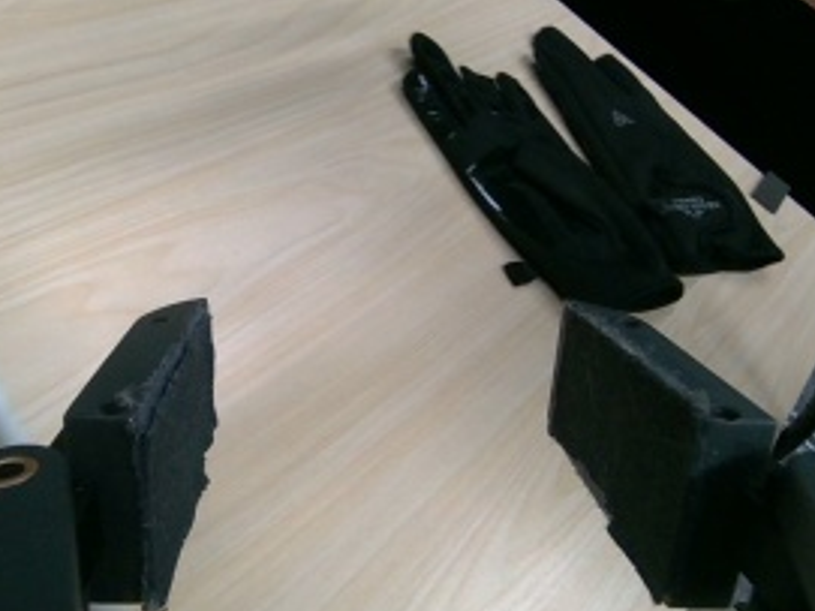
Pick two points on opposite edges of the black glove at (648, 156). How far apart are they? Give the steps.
Real size ≈ 21.4 cm
Endpoints: (548, 28), (737, 270)
Size in pixels = √((737 − 548)² + (270 − 28)²) = 307 px
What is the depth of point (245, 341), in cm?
27.2
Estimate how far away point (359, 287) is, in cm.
30.7
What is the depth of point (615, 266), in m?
0.345
